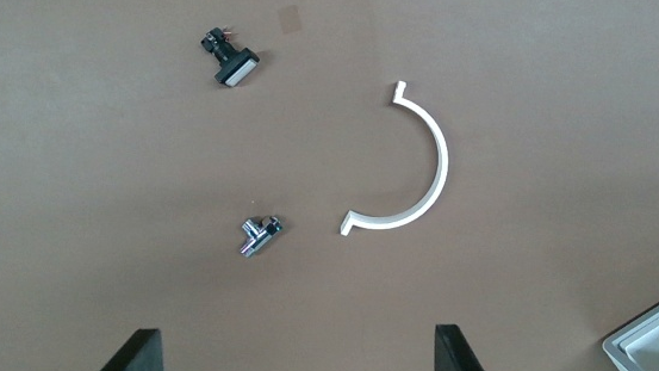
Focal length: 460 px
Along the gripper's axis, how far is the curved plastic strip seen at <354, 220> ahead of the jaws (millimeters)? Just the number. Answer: 390
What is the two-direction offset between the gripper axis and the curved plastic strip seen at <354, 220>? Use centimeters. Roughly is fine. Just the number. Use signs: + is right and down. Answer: (4, 4)
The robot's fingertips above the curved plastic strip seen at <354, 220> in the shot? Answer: no
